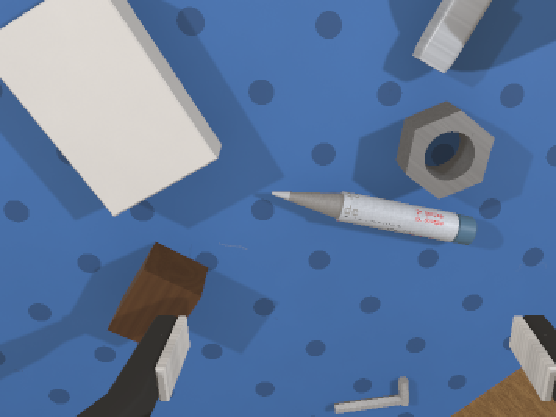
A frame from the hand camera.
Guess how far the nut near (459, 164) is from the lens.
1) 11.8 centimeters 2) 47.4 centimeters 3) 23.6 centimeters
3
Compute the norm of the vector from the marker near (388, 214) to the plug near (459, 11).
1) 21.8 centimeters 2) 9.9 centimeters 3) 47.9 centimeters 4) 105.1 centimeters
2
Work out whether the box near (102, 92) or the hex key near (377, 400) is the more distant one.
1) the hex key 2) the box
1
